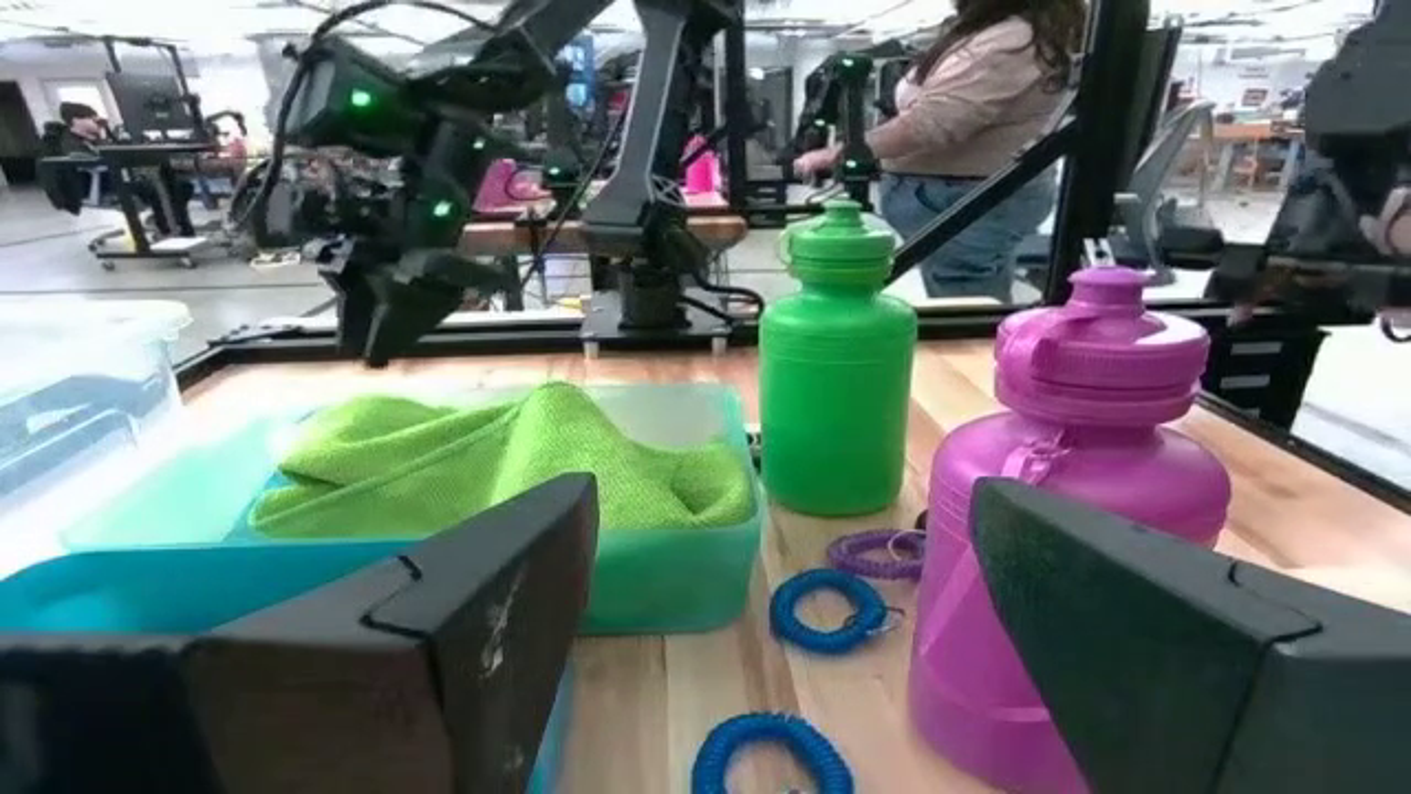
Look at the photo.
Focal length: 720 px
[request] Does the bottle at column 841, row 329 have a width below 0.05 m?
A: Yes
B: No
[reply] B
[request] To place the lime-green cloth at column 400, row 464 at the bottle at column 841, row 329, would a person move it down or up in the picture?
A: up
B: down
[reply] A
[request] Imagine someone sliding the bottle at column 841, row 329 over to the lime-green cloth at column 400, row 464. Right or left, in the image?
A: right
B: left
[reply] B
[request] In terms of the image's left and right, which way does the bottle at column 841, row 329 go to reach the cap at column 1099, row 360?
A: right
B: left
[reply] A
[request] If the cap at column 1099, row 360 is the reference, is the bottle at column 841, row 329 farther from the camera or closer?
A: closer
B: farther
[reply] B
